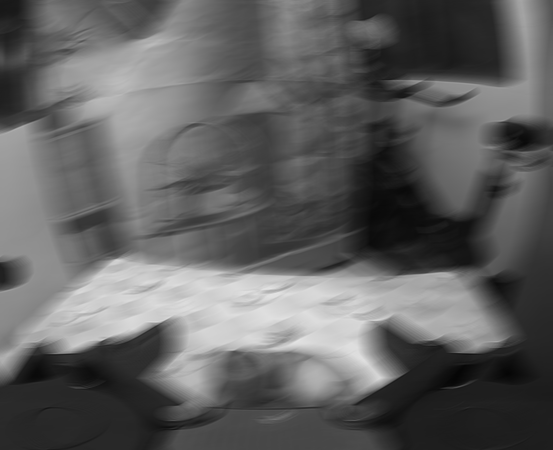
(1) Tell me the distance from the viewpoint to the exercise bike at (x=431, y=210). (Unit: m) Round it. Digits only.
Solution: 1.07
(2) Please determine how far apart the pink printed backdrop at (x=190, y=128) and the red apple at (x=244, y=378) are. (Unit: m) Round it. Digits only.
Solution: 0.88
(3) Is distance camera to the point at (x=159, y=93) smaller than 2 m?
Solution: yes
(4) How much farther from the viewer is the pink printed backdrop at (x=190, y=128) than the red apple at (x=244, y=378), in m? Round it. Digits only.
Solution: 0.69
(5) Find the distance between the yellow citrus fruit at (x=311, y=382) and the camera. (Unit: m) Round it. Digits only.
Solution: 0.31
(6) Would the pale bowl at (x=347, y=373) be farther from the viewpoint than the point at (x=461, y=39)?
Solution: no
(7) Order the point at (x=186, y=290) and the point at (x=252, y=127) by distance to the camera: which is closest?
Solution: point at (x=186, y=290)
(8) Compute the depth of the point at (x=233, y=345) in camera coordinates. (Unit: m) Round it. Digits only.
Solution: 0.45
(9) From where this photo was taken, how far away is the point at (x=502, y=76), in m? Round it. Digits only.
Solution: 0.96
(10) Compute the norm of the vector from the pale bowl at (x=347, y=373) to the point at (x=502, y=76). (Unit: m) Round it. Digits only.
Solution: 1.41
